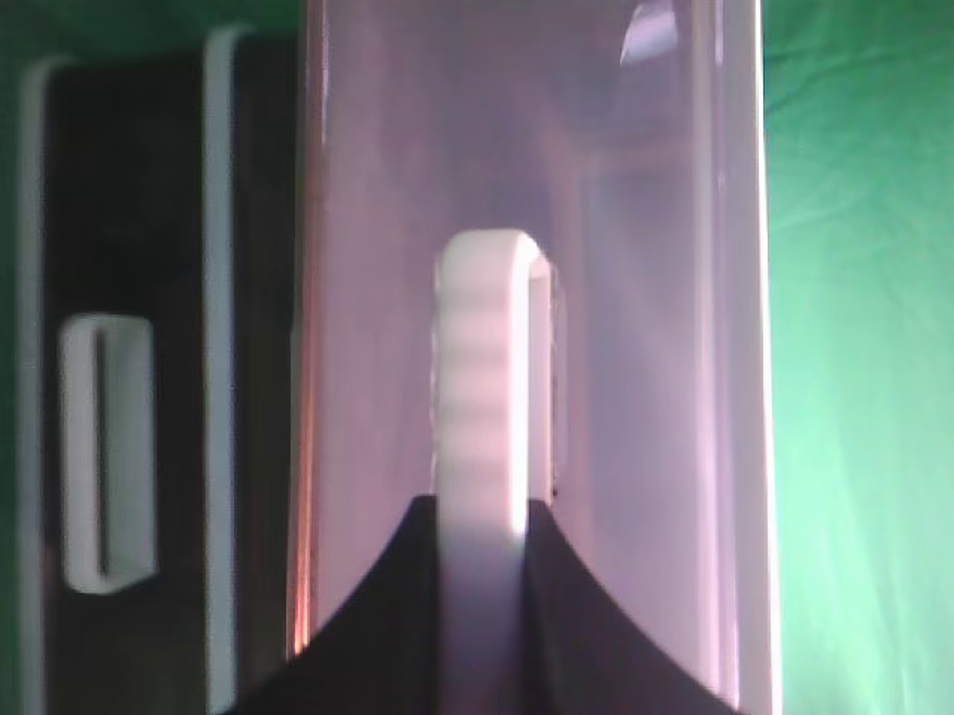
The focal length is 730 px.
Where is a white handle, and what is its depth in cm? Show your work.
Pixel: (105, 349)
Opposite edges: (105, 314), (110, 591)
Span in the image = √((110 - 105)² + (591 - 314)²) = 277 px
Actual span ≈ 11.2 cm
Depth = focal length · actual span / span in the image = 730 · 11.2 / 277 = 29.5 cm
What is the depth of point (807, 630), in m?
0.374
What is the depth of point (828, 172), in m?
0.404
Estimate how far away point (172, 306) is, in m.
0.321
